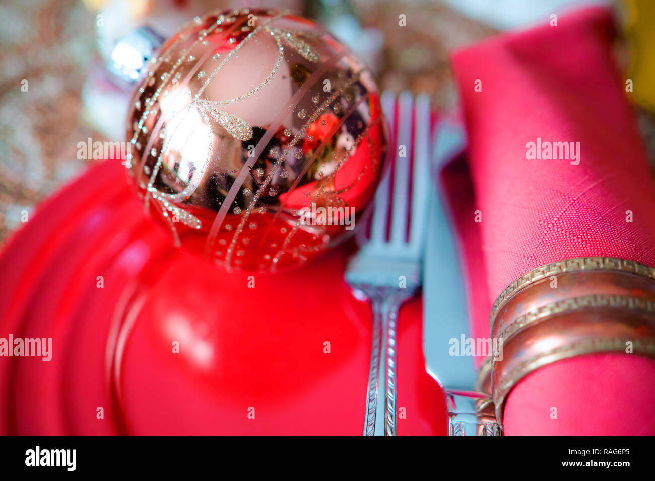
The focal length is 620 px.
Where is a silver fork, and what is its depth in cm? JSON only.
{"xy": [392, 254], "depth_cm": 20.4}
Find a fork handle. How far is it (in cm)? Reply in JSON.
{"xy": [378, 365], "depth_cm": 17.7}
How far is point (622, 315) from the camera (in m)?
0.140
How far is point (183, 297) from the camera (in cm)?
19.6
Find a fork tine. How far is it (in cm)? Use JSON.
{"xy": [419, 171], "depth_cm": 22.9}
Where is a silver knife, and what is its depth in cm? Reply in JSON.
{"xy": [449, 307], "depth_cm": 18.6}
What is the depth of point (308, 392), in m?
0.175
